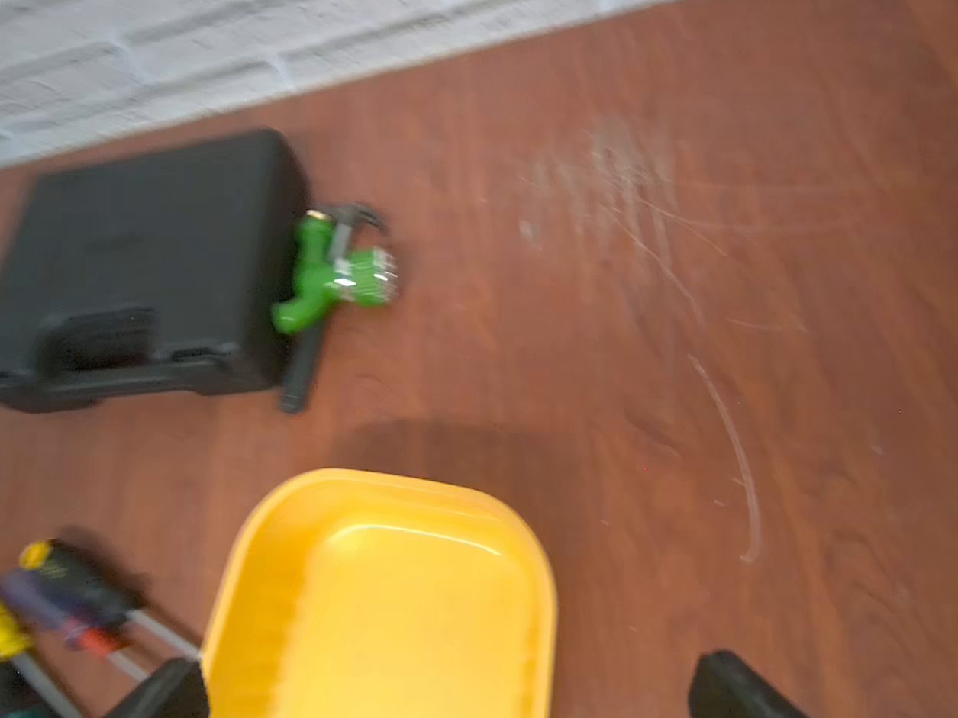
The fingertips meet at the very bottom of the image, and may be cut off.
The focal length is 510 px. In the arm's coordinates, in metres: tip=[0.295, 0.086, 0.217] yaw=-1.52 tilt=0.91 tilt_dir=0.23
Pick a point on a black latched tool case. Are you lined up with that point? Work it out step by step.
Black latched tool case: pixel (149, 263)
Where the gripper would land if it went straight down: (534, 664)
Offset right in the image ≈ -0.251 m
Offset up in the image ≈ 0.231 m
Image right, in the arm's axes = (cos(yaw), sin(yaw)) = (cos(-1.52), sin(-1.52)) = (0.051, -0.999)
Image up, in the arm's axes = (-sin(yaw), cos(yaw)) = (0.999, 0.051)
Move = offset right × image right + offset up × image up = -0.251 × (0.051, -0.999) + 0.231 × (0.999, 0.051) = (0.218, 0.263) m
Goal = tip + move = (0.295, 0.086) + (0.218, 0.263) = (0.513, 0.349) m
Length of the move = √(0.218² + 0.263²) = 0.342 m
Lined up (within 0.02 m)? 0.342 ≥ 0.02, so no
